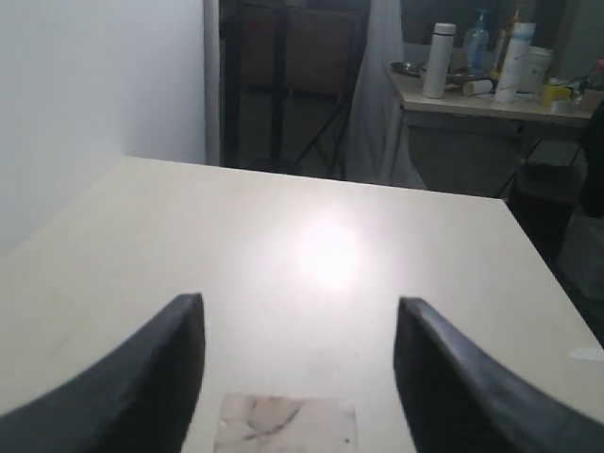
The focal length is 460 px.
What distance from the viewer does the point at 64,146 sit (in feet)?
2.194

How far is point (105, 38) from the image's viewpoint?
751 millimetres

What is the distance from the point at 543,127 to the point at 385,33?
34.36 inches

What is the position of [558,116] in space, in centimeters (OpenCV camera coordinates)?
(82.0, -28.3, 149.0)

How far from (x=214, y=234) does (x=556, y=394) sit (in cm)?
44.1

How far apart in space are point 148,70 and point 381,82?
56.78 inches

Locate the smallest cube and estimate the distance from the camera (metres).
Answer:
(286, 423), 0.129 metres

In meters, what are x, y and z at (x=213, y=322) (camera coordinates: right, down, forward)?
(-0.092, 0.124, 0.495)

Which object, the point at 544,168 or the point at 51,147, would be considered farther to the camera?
the point at 544,168

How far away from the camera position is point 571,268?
6.665ft

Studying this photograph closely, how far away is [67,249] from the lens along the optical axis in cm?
58.9

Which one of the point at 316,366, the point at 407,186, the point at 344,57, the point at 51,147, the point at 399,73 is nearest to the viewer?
the point at 316,366

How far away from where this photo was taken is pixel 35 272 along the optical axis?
1.782ft

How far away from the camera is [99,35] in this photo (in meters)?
0.733

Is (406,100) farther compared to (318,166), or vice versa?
(318,166)

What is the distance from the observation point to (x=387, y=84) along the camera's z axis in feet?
6.457

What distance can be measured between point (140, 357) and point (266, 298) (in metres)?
0.461

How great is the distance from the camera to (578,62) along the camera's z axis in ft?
9.842
